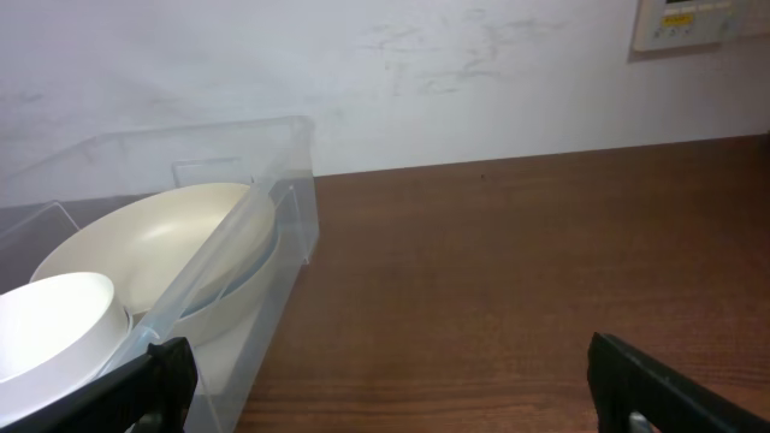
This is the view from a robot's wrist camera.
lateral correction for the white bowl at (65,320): Left.
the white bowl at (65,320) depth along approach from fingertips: 78mm.
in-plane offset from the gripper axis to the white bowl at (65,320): 156mm to the left / 55mm down.
